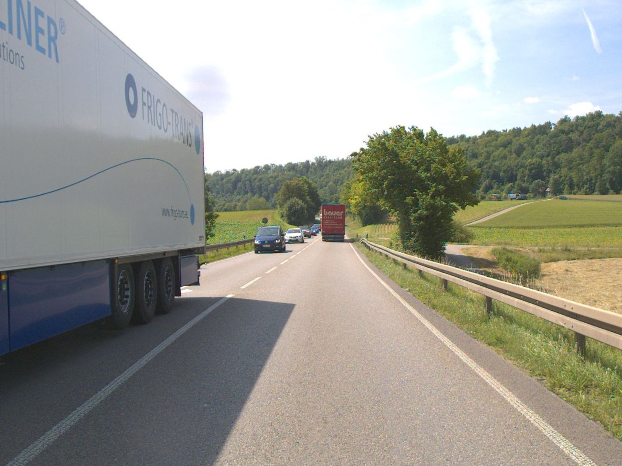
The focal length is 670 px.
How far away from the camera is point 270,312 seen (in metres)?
12.3

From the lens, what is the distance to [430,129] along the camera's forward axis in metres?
46.8

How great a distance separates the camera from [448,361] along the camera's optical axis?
25.5 feet

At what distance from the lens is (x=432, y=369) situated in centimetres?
736

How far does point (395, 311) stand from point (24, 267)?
774 centimetres

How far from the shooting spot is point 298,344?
8.83m

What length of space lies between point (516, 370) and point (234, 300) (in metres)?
8.00

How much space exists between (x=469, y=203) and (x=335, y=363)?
39.2 m

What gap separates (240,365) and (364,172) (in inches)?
1936

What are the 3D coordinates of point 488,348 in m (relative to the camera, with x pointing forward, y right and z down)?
(8.77, 2.33, 1.45)

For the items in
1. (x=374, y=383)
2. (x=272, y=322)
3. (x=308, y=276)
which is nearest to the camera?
(x=374, y=383)

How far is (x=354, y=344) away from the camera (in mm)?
8850

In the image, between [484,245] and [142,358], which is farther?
[484,245]

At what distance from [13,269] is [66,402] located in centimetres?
125

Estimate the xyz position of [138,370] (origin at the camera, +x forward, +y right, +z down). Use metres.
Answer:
(7.30, -1.86, 1.41)

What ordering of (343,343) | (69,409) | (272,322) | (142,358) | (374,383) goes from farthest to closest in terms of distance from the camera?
(272,322) → (343,343) → (142,358) → (374,383) → (69,409)

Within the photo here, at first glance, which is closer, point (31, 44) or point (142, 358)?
point (31, 44)

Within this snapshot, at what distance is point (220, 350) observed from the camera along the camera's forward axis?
840 centimetres

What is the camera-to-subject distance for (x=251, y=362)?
7.65 meters

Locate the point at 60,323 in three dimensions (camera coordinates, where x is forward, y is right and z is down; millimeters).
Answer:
(7334, -2711, 937)

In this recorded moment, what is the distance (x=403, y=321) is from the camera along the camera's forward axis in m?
11.2

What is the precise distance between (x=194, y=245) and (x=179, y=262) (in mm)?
943

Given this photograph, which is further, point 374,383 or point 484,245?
point 484,245
